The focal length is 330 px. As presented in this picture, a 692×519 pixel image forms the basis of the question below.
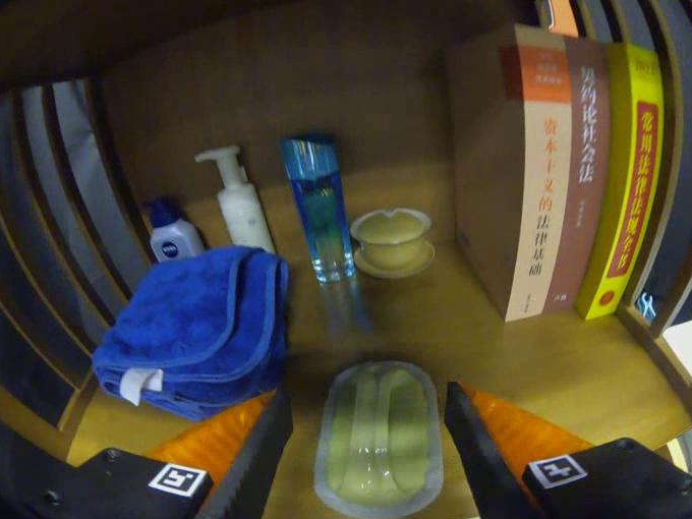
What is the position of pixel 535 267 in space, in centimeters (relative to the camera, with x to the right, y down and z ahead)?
(15.8, 0.7, 24.6)

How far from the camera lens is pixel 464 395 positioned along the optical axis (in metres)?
0.127

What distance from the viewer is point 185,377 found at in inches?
8.72

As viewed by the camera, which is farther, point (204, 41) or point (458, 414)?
point (204, 41)

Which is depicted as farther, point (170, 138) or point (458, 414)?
point (170, 138)

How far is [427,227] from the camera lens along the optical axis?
13.89 inches

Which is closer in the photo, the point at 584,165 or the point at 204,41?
the point at 584,165

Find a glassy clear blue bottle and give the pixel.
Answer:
[319,208]

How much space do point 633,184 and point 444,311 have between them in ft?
0.728

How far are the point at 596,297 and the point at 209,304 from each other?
0.341 meters

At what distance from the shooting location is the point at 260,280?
284 millimetres

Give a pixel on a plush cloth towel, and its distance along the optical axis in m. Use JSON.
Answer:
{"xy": [194, 329], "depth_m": 0.241}

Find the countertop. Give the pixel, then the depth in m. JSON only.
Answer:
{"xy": [419, 324], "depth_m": 0.305}

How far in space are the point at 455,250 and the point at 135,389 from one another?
394 millimetres

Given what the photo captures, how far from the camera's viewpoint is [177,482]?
2.30 inches

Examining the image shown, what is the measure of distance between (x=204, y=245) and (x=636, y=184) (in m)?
0.503

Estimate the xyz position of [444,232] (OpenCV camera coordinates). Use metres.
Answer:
(0.130, -0.042, 0.429)

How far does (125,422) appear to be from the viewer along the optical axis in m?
0.224

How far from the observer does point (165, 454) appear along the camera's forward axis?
0.078 m

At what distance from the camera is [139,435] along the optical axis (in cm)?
21.3
